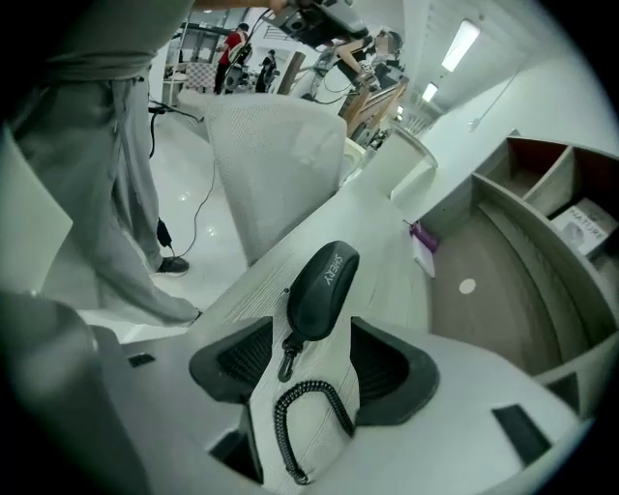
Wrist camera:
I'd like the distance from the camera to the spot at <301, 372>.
15.2cm
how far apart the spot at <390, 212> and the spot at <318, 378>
57.7cm
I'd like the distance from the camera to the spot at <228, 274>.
83.4cm
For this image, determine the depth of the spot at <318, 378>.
15.5cm
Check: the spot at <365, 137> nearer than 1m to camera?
no
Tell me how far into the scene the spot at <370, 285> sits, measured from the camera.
27.8cm
